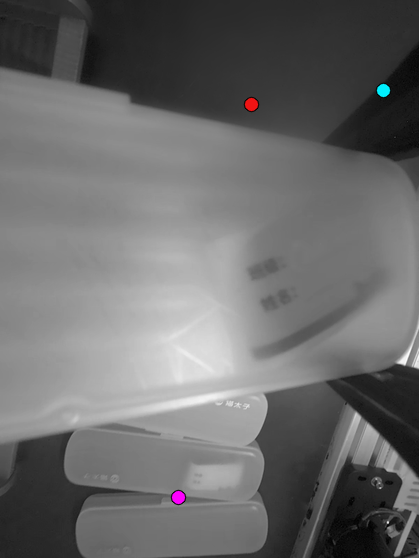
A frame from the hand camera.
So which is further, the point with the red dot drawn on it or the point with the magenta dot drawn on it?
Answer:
The point with the magenta dot drawn on it
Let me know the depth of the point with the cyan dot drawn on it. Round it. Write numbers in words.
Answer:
Six centimetres
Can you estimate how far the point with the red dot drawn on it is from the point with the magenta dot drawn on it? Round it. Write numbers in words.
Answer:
Forty-seven centimetres
